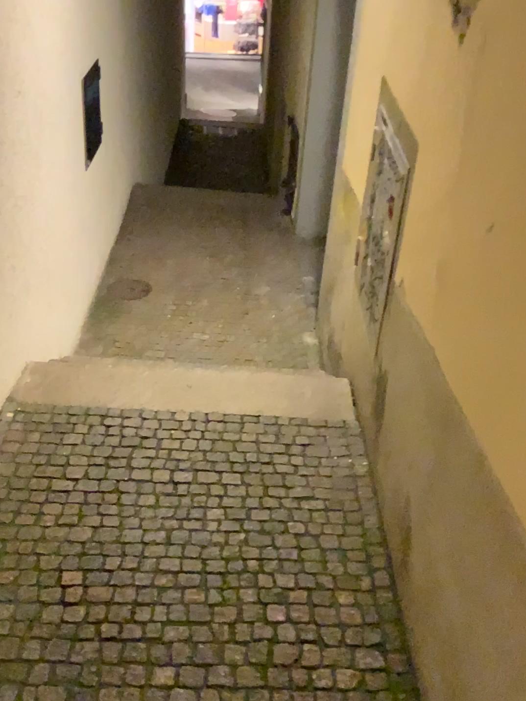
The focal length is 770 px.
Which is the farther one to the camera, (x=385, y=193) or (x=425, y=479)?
(x=385, y=193)

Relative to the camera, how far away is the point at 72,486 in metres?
2.61

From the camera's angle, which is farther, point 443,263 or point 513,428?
point 443,263

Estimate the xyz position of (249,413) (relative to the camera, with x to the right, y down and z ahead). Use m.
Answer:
(-0.06, 0.25, 3.12)

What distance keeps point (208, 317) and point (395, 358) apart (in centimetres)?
257

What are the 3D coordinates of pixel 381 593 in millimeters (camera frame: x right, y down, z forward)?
(353, 724, 2274)

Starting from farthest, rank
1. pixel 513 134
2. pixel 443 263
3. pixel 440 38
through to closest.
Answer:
pixel 440 38 → pixel 443 263 → pixel 513 134

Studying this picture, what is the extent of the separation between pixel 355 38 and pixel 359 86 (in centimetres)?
30

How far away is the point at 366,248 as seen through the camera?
3219 mm

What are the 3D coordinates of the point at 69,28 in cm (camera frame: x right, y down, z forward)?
(-96, -161, 396)

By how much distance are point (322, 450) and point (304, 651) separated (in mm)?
960

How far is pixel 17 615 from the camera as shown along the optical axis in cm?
211

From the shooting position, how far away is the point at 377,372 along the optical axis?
2775 millimetres

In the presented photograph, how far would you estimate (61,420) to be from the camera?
9.73 ft

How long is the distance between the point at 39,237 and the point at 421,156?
73.3 inches

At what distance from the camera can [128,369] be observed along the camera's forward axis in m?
3.36

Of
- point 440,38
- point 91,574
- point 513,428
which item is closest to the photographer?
point 513,428

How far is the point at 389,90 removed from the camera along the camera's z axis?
2809mm

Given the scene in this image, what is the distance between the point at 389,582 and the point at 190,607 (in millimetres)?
593

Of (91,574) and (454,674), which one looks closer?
(454,674)

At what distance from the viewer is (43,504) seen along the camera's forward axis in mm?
2515

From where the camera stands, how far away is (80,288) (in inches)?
184

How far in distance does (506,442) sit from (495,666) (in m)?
0.42
